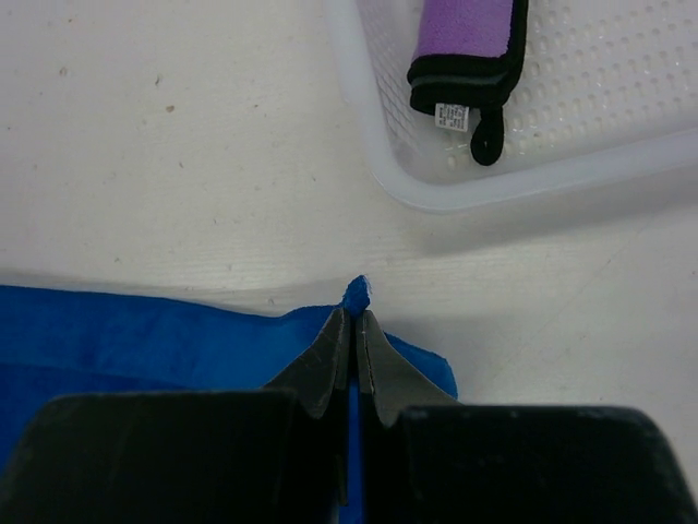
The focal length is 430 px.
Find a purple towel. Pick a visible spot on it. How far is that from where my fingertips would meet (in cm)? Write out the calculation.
Where the fingertips would meet: at (353, 320), depth ≈ 14.9 cm
Purple towel: at (473, 27), depth ≈ 23.8 cm
Forward = object depth − fingertip depth = 23.8 − 14.9 = 8.9 cm
Right of the fingertips ≈ 6.6 cm
Down from the fingertips ≈ -15.2 cm
Straight-line distance = √(forward² + right² + down²) = √(8.9² + 6.6² + (-15.2)²) = 18.8 cm
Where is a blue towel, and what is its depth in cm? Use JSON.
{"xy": [67, 343], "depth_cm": 28.7}
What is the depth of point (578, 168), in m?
0.182
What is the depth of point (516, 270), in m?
0.280
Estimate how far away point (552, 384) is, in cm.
27.1
